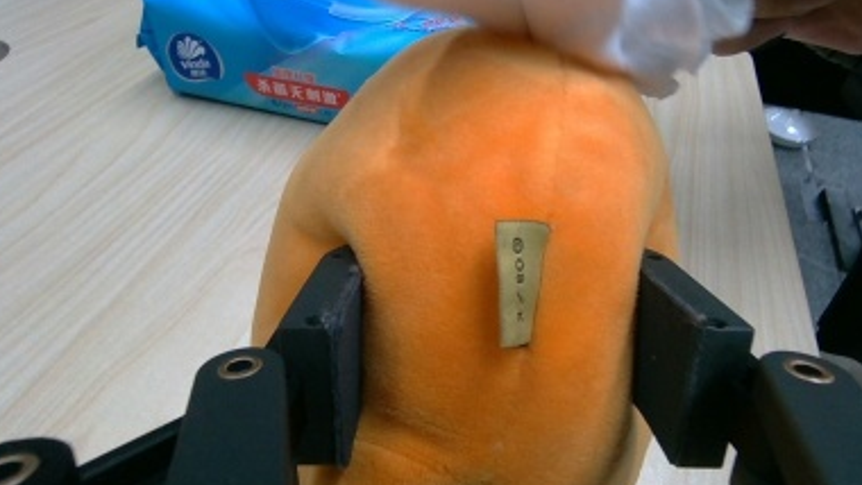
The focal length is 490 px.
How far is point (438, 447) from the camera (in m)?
0.082
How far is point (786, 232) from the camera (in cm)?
25.3
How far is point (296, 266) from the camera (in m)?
0.097
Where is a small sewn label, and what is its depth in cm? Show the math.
Pixel: (520, 282)
Edges: (522, 220), (522, 345)
Span in the image = 345 - 220 = 125 px
True span ≈ 2.0 cm
Depth = focal length × true span / span in the image = 490 × 2.0 / 125 = 7.8 cm
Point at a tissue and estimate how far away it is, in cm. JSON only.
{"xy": [599, 12], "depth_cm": 9.8}
